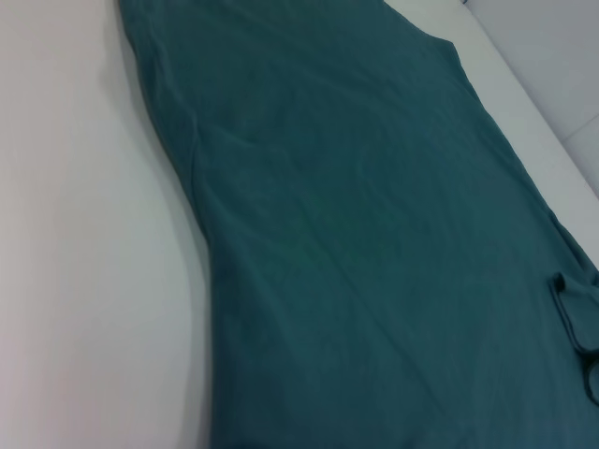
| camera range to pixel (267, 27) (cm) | 45.5 |
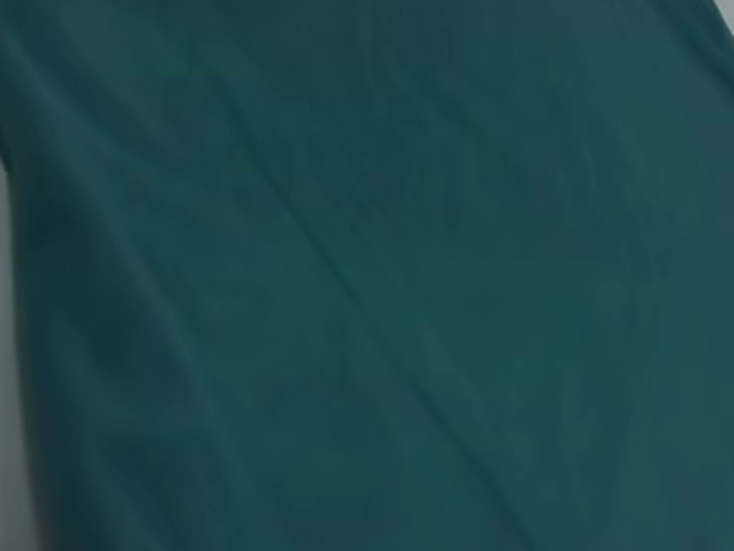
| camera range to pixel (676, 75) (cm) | 62.8 |
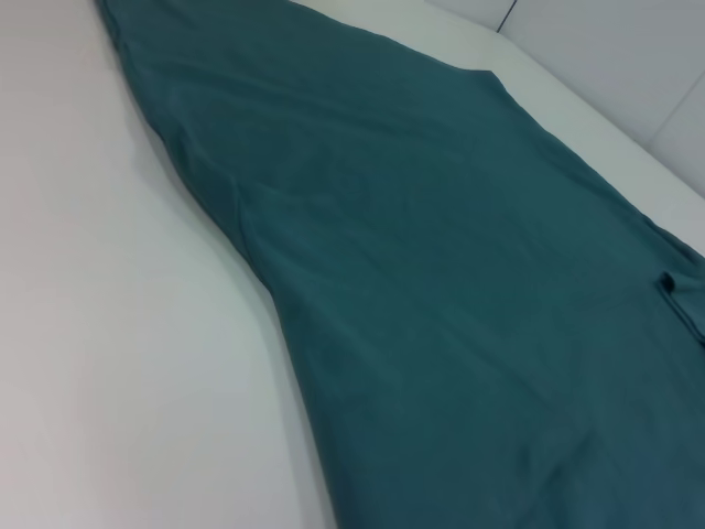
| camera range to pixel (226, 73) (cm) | 48.8 |
